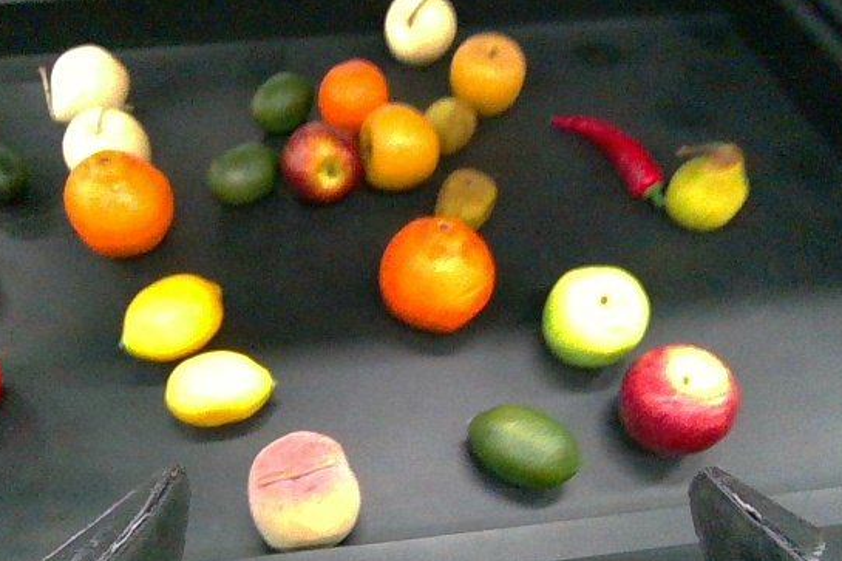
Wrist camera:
farther of the green avocado near (524, 447) and the red chilli near (609, 149) = the red chilli
the green avocado near (524, 447) end-to-end length = 8.0 cm
estimated width of the green avocado near (524, 447) = 5.6 cm
the red chilli near (609, 149)–the green avocado near (524, 447) distance = 38.7 cm
